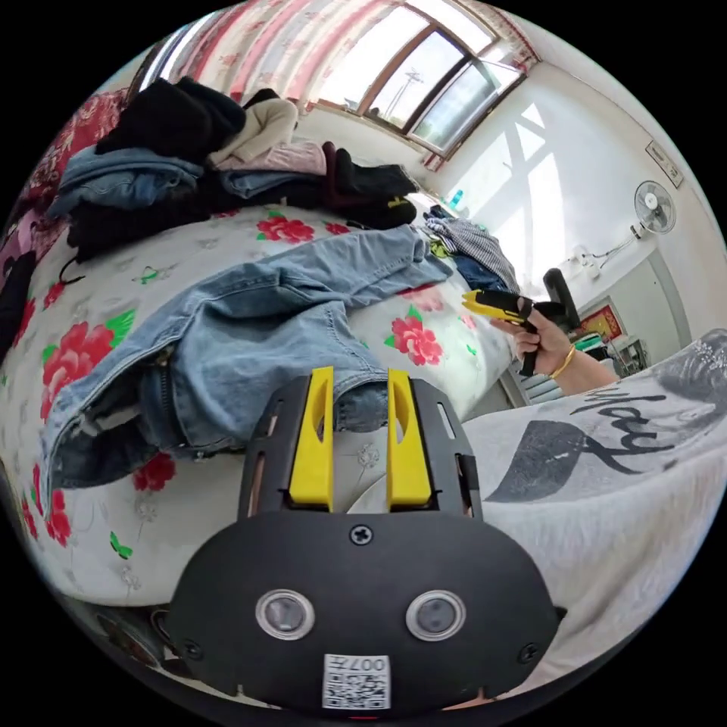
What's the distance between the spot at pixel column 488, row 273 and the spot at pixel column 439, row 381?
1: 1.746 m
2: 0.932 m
2
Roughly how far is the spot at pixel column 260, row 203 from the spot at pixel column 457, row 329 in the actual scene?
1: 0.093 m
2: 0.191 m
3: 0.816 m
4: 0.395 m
3
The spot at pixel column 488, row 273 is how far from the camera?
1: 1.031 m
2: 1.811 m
1
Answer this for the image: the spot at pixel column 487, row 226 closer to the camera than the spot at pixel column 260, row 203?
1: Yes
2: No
2
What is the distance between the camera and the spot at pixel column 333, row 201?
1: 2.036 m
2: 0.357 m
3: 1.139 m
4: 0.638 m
4
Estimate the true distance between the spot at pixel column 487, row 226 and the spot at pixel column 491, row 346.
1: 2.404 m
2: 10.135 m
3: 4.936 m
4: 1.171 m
1
